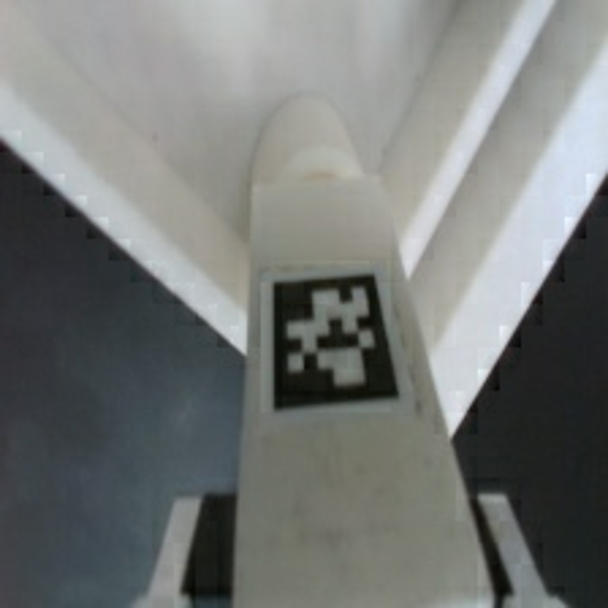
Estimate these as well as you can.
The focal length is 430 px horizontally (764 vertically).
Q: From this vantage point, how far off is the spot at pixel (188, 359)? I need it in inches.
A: 6.0
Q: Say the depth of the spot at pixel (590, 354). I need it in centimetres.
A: 18.7
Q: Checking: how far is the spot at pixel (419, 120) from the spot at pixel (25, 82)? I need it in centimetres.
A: 10.5
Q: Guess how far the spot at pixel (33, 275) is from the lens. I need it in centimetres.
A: 13.2
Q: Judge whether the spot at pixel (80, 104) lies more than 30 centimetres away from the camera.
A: no
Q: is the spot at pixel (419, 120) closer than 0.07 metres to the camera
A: no
